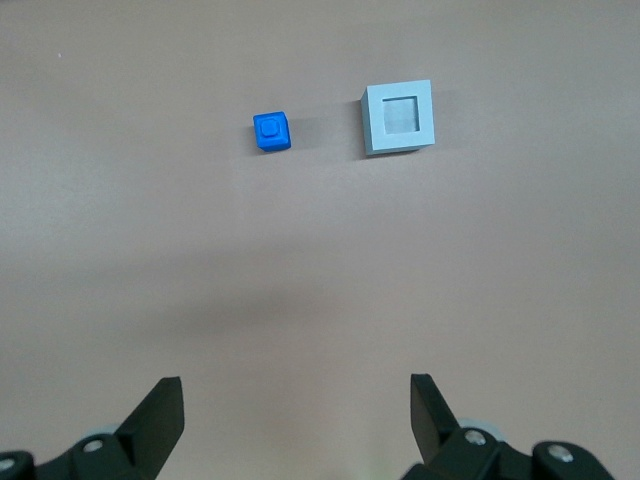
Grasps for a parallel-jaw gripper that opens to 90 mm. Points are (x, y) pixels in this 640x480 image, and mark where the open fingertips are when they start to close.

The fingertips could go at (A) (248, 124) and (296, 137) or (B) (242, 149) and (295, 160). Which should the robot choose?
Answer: A

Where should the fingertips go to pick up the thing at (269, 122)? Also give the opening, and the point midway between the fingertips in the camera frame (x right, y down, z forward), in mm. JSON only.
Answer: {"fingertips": [[250, 135], [294, 129]], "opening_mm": 67, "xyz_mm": [-78, -164, 580]}

